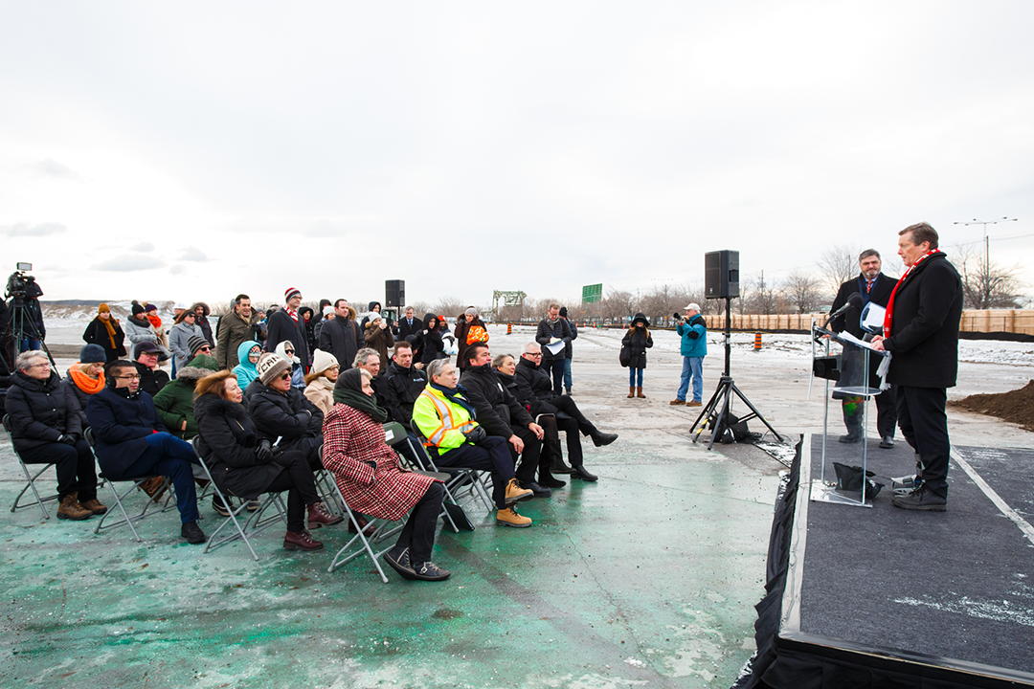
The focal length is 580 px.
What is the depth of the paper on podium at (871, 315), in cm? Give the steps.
Edge pixels: (878, 304), (867, 332)
Real size ≈ 19.1 cm
Size in pixels = √((878 − 867)² + (332 − 304)²) = 30 px
Depth = focal length × real size / size in pixels = 580 × 19.1 / 30 = 369.3 cm
